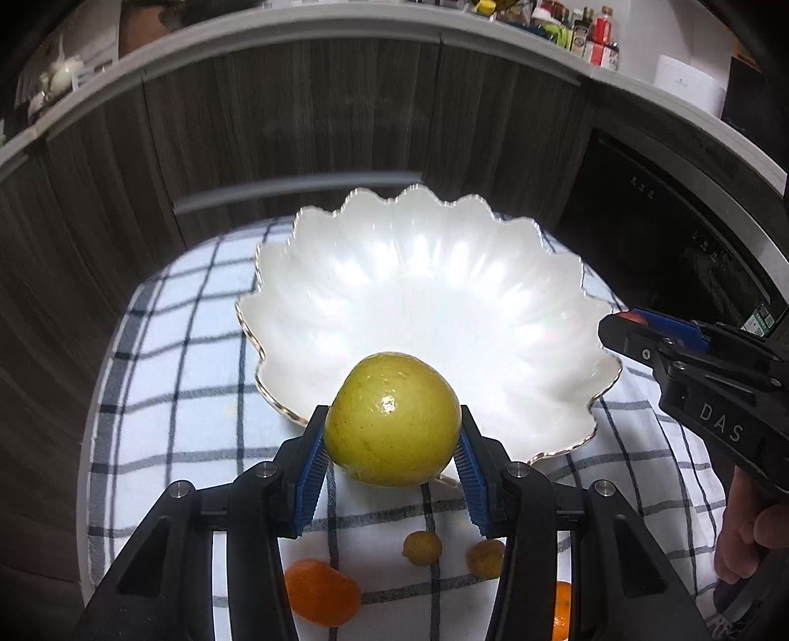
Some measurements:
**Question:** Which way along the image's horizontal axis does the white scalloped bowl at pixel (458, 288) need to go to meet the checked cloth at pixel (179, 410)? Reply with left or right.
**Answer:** left

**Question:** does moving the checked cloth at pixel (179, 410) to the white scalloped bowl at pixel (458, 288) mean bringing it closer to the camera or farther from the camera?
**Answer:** farther

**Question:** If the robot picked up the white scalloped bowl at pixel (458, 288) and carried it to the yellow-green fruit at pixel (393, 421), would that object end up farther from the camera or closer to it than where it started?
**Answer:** closer

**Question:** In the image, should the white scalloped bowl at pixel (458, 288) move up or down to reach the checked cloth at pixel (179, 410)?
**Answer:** down

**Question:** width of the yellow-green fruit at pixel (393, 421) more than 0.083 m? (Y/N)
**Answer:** N

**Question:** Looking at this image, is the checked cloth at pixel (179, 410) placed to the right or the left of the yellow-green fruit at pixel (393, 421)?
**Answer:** left

